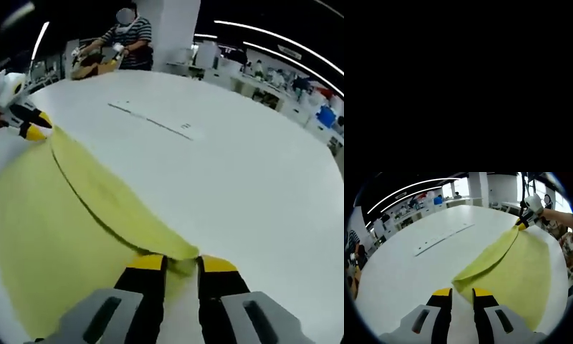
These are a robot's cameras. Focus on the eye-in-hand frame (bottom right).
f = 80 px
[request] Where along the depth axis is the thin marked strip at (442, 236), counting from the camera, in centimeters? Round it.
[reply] 29 cm
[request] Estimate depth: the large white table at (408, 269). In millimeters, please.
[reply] 190 mm
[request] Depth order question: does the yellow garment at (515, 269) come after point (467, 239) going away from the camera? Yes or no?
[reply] no
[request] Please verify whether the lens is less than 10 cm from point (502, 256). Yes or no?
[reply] no
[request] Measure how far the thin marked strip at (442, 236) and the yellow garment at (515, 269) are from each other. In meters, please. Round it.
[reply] 0.27 m
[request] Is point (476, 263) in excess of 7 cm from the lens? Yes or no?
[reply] yes
